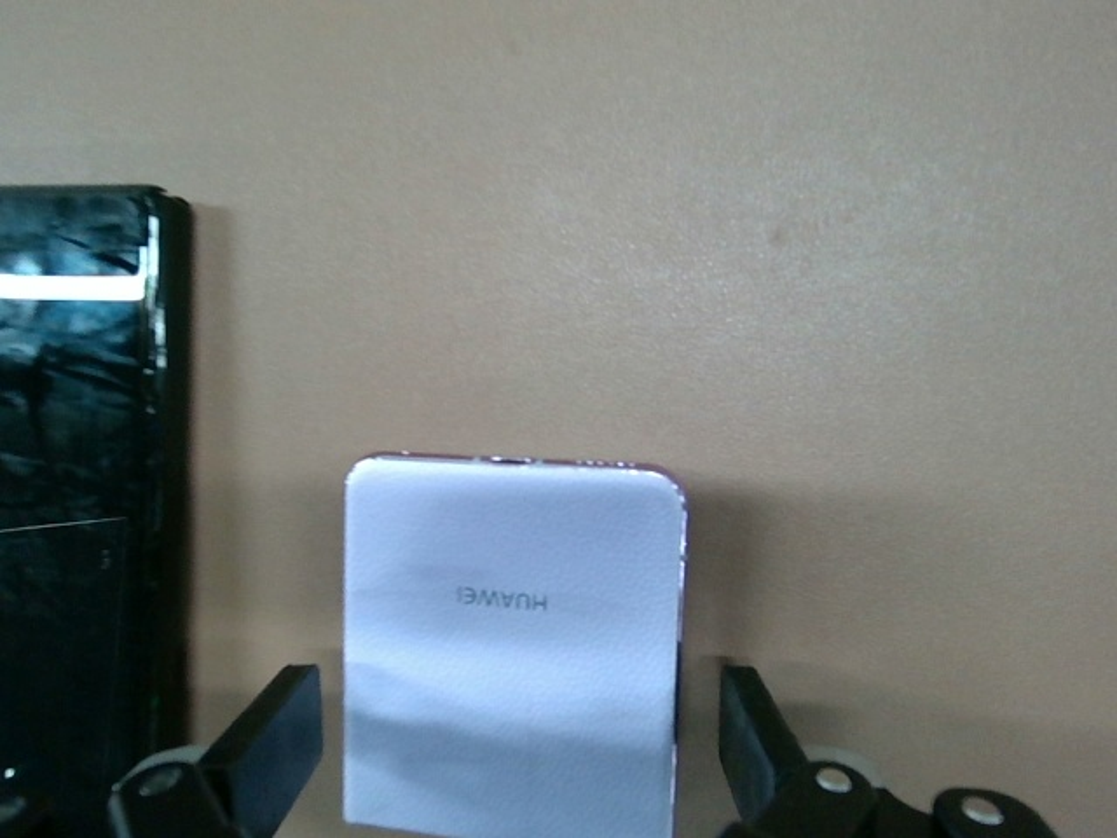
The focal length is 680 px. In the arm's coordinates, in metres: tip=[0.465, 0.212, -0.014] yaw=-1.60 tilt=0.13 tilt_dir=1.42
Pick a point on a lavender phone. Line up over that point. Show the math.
Lavender phone: at (508, 636)
Spot straight below the gripper: (521, 682)
Offset right in the picture ≈ 0.002 m
Offset up in the picture ≈ 0.019 m
Picture right, in the arm's axes = (cos(yaw), sin(yaw)) = (cos(-1.60), sin(-1.60)) = (-0.029, -1.000)
Picture up, in the arm's axes = (-sin(yaw), cos(yaw)) = (1.000, -0.029)
Move = offset right · picture right + offset up · picture up = 0.002 · (-0.029, -1.000) + 0.019 · (1.000, -0.029) = (0.019, -0.003) m
Goal = tip + move = (0.465, 0.212) + (0.019, -0.003) = (0.484, 0.209) m
Length of the move = √(0.019² + (-0.003)²) = 0.019 m
Lined up before moving (within 0.02 m)? 0.019 < 0.02, so yes
